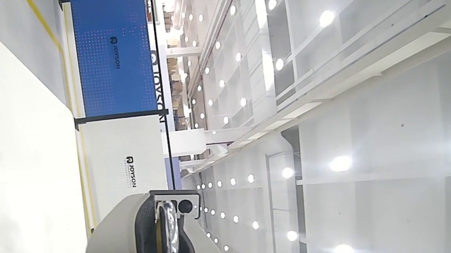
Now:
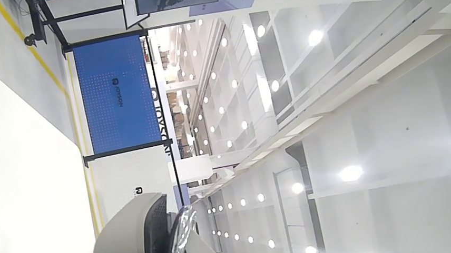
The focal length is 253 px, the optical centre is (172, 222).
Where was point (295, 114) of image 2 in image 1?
[295, 97]
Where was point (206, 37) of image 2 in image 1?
[215, 1]
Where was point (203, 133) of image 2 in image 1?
[200, 106]
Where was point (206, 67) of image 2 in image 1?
[211, 35]
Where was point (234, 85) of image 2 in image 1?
[238, 58]
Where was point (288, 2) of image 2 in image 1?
out of view
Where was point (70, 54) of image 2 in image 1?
[68, 5]
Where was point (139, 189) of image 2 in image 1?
[130, 158]
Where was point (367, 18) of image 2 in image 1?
[380, 6]
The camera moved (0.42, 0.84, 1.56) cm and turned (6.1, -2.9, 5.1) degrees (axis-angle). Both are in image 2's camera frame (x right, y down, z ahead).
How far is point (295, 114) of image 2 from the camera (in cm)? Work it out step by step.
Same point in image 1: (295, 97)
Lens distortion: small
Corrected for the turn = (295, 97) rotated by (-6.1, 2.9, -5.1) degrees = (295, 116)
Shift in y = 116 - 114 = 2 px, too small to triangulate
Depth by eye ≈ 520.6 cm
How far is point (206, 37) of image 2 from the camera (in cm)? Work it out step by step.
Same point in image 1: (215, 1)
Lens distortion: too large to triangulate
Depth by eye ≈ 626.3 cm
